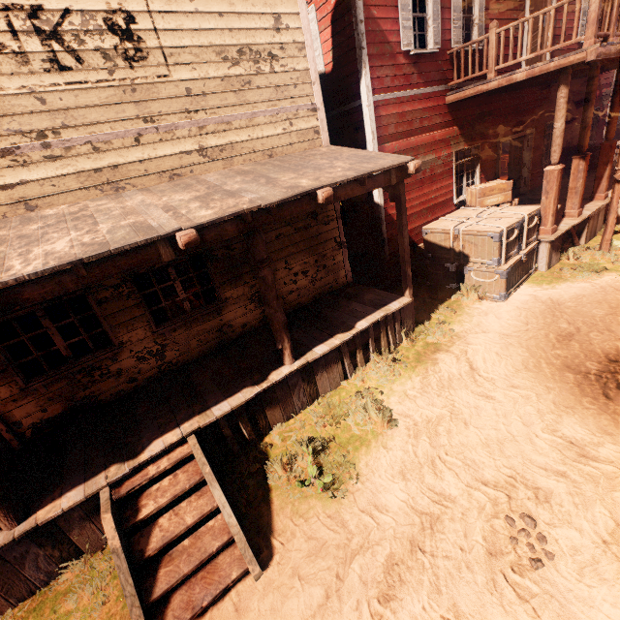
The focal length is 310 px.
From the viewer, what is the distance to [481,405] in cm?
505

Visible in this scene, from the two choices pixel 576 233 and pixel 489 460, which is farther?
pixel 576 233

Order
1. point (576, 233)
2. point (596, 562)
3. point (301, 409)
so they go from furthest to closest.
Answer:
point (576, 233), point (301, 409), point (596, 562)

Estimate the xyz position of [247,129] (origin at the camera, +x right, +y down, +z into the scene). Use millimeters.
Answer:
(-1163, -3363, 5770)

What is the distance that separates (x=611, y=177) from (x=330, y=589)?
16282 millimetres

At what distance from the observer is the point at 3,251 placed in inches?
129

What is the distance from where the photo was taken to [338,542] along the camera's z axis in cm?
372

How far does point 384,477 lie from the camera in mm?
4312

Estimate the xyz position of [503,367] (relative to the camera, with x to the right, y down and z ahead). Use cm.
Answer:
(354, 106, 568)

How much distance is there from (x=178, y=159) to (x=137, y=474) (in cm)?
490

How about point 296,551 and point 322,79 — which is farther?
point 322,79

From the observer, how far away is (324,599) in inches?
129

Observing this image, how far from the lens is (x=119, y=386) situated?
222 inches

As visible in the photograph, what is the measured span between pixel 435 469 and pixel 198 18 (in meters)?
7.71

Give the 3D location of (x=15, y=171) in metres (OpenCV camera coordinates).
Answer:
(-4.00, -1.87, 4.21)

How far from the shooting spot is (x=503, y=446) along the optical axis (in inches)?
172

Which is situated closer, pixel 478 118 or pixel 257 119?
pixel 257 119

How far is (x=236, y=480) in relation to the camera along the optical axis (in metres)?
4.74

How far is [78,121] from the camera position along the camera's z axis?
4.44m

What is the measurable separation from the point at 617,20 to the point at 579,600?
10.4 m

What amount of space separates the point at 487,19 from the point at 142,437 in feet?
43.6

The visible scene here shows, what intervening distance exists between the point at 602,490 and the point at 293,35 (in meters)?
8.44

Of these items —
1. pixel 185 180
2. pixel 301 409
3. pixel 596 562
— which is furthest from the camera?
pixel 301 409
